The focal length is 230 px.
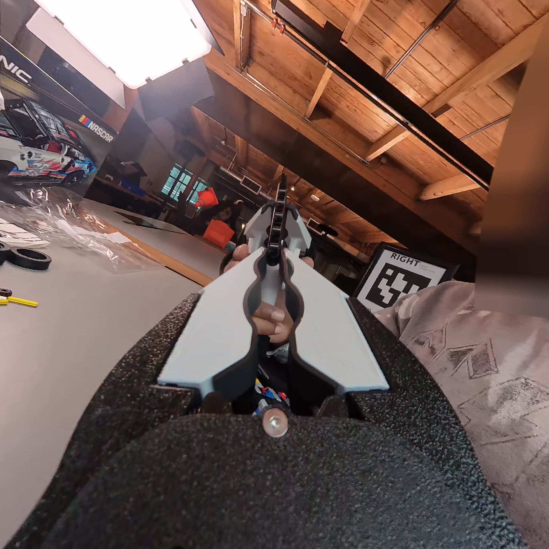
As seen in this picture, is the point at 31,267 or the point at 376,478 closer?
the point at 376,478

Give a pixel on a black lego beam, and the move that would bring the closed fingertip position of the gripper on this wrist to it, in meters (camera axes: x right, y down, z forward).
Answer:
[277,208], offset (0.002, -0.033, 0.010)

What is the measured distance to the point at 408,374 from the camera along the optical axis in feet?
0.218

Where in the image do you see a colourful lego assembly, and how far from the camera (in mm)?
(268,393), 236 mm

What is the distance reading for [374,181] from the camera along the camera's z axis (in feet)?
13.251

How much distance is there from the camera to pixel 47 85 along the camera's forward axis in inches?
16.18

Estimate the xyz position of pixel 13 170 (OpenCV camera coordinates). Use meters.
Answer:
(-0.486, -0.194, 0.429)

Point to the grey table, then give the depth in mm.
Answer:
(74, 341), 239 mm

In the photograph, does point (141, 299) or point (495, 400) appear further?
point (141, 299)

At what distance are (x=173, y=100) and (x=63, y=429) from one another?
0.675m

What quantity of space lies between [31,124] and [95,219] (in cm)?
22.9

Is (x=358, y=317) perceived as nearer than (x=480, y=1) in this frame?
Yes

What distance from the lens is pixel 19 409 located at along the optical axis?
0.520 feet

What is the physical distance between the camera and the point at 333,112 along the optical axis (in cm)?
370.4

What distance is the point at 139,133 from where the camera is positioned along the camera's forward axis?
373.8 cm

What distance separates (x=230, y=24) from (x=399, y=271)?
4285 millimetres

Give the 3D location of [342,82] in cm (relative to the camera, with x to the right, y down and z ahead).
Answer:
(92.2, -258.5, 310.1)

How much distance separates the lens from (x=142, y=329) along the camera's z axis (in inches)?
12.83

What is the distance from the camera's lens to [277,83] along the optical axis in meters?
3.675

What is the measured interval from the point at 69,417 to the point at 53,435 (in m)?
0.016
